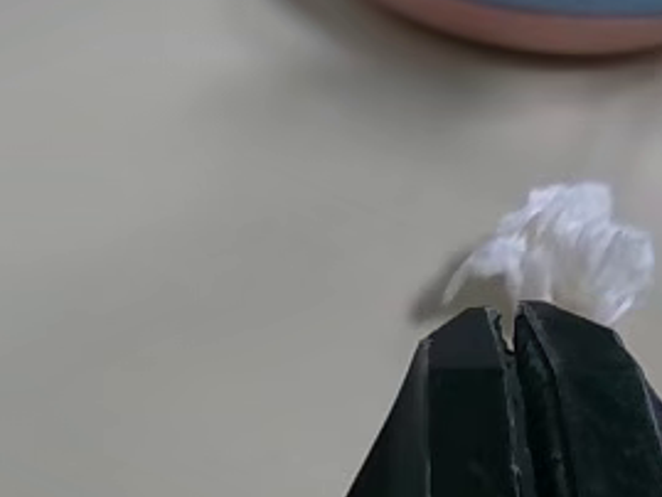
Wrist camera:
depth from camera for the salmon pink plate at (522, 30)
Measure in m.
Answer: Looks like 0.378 meters.
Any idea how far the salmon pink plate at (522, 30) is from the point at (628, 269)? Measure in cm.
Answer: Somewhere around 15.1 centimeters.
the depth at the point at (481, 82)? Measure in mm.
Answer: About 374 millimeters from the camera.
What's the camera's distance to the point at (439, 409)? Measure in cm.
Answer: 7.2 centimeters or so.
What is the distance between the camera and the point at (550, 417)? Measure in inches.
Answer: Approximately 2.8 inches.
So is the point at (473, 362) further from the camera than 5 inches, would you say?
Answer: nope
